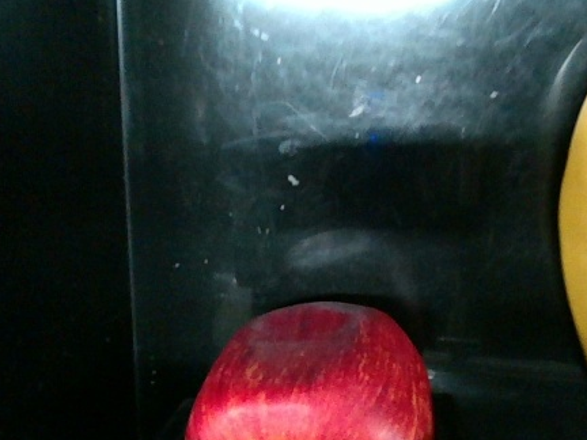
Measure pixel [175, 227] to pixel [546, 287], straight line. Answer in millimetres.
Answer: Approximately 122 mm.
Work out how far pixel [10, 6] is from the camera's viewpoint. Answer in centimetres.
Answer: Approximately 12.5 cm.
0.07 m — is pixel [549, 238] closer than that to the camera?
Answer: No.
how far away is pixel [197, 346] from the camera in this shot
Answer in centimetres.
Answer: Approximately 18.7 cm.
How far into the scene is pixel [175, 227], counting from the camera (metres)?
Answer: Approximately 0.177 m.
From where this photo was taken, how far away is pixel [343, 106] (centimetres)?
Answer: Approximately 15.8 cm.
